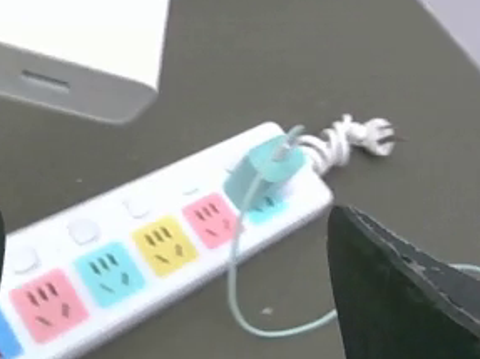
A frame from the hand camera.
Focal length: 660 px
Which half, top or bottom, does the white power strip occupy after the frame is given a three-quarter turn anticlockwise?

Top.

Would it be a mistake to describe the white power strip as being to the right of the teal-green plug in this photo?

Yes.

